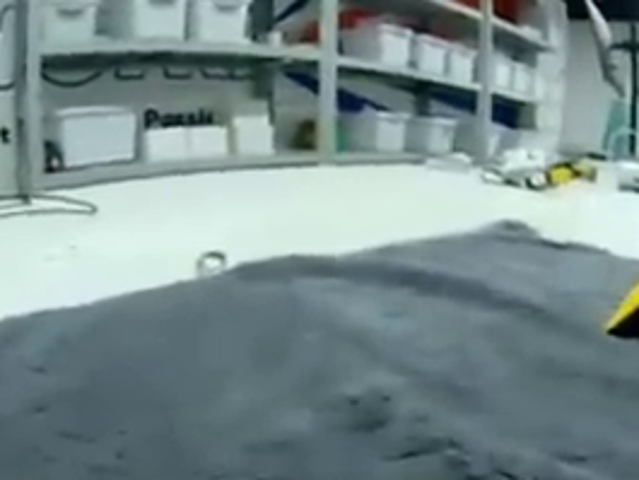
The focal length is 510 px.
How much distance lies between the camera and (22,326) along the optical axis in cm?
24.9

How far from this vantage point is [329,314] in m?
0.281

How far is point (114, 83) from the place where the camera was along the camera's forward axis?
101.34 inches

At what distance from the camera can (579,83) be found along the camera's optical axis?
526.3 cm

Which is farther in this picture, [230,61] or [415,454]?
[230,61]

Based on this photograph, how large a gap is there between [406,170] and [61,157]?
166.8cm

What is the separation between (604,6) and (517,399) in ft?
20.016

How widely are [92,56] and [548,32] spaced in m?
4.201

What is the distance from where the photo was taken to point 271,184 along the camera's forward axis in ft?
2.997

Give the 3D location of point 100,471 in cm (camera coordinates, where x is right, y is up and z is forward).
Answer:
(-7.1, -7.3, 14.0)

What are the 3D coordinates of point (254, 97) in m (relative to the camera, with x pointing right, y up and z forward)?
(-0.403, 0.912, 3.130)

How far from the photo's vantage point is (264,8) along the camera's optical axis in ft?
9.850

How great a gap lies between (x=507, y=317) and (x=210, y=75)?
2937mm

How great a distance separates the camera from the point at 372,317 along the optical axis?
279 mm

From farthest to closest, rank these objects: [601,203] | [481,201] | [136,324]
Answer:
[601,203] > [481,201] > [136,324]

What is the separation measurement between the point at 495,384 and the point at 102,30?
248.8 cm

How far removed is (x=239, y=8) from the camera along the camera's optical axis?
224.9 cm

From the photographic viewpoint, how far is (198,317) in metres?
0.273

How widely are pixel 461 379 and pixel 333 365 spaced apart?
0.190 ft

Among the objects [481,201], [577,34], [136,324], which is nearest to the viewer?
[136,324]

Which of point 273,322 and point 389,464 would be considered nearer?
point 389,464

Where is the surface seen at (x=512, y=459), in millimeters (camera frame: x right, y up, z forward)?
(68, -73, 154)
